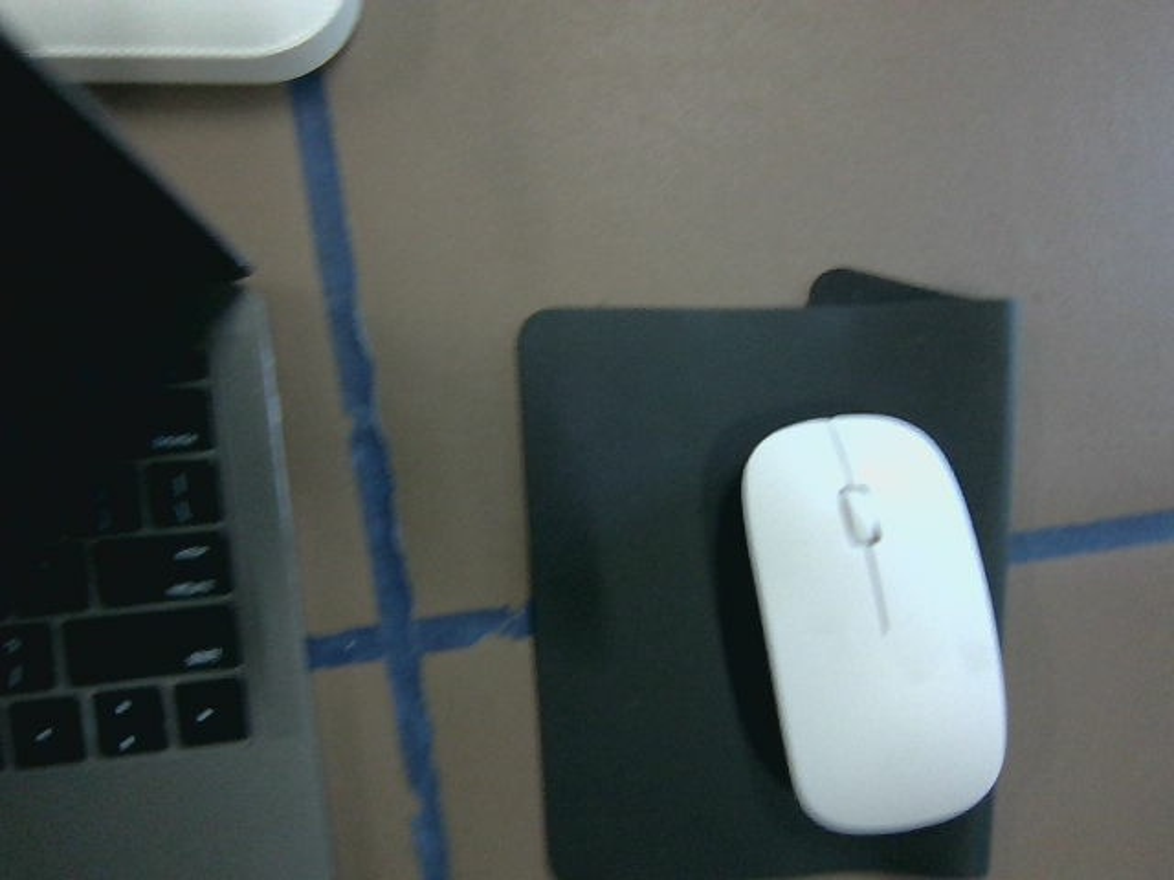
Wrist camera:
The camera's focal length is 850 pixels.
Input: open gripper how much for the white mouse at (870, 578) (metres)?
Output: Approx. 0.060 m.
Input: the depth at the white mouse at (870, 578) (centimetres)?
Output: Approx. 22.2 cm.
